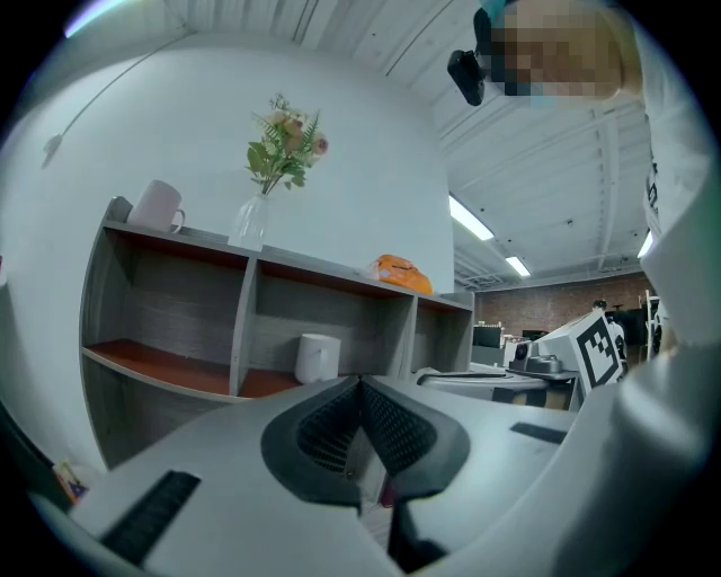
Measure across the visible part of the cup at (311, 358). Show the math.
Real span ≈ 8.1 cm
Endpoints: (296, 357), (338, 361)
Span in the image = sqrt((338 - 296)^2 + (361 - 357)^2) = 42 px
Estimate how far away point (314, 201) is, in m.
0.413
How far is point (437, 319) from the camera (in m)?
0.563
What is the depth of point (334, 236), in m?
0.428
